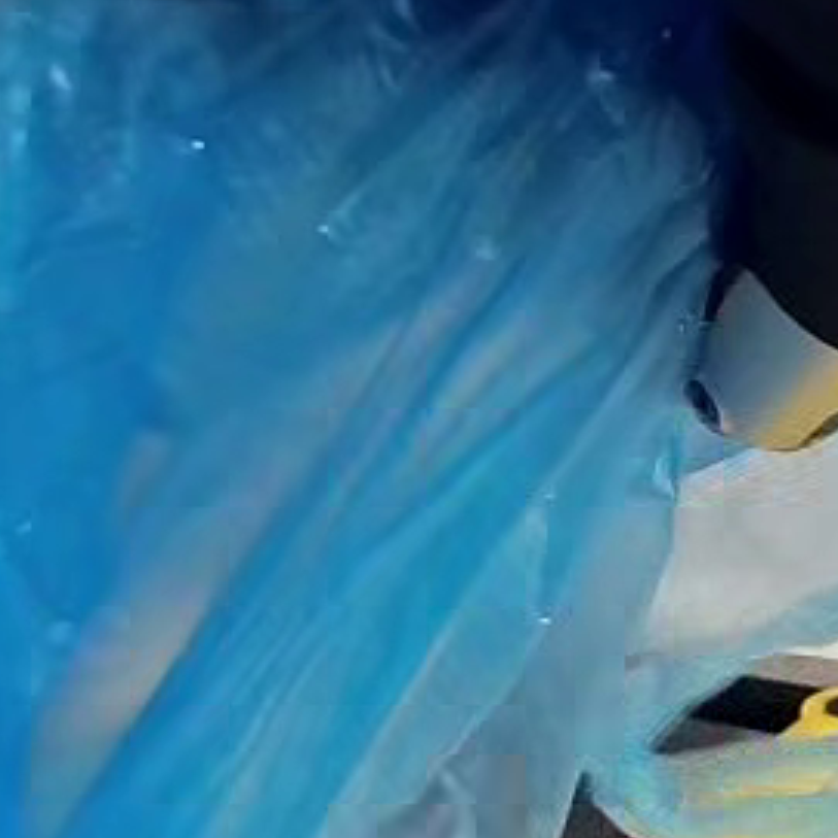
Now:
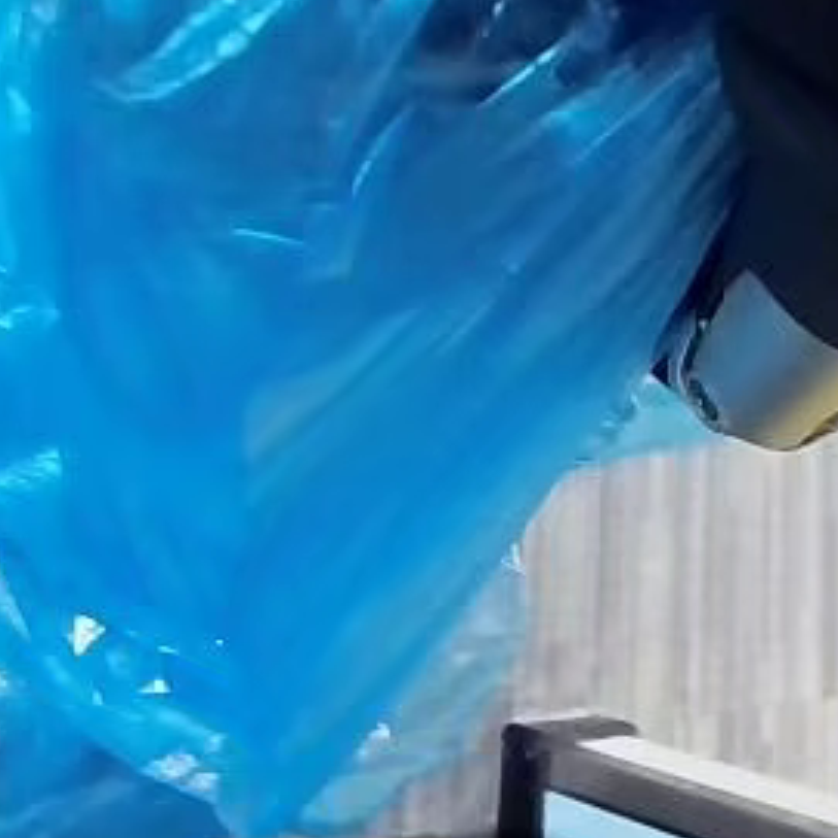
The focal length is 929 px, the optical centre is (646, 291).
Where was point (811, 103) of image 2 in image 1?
on the gripper
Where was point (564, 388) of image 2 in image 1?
moved
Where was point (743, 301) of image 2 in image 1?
on the gripper
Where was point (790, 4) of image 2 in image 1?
on the gripper
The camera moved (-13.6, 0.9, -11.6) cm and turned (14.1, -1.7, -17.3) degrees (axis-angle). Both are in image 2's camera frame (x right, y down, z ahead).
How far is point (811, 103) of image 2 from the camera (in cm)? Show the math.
Match in image 1: it moves with the camera, so can't triangulate
Estimated depth ≈ 7.7 cm
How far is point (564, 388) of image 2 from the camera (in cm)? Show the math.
Match in image 1: it moved, so can't triangulate
Estimated depth ≈ 11.3 cm
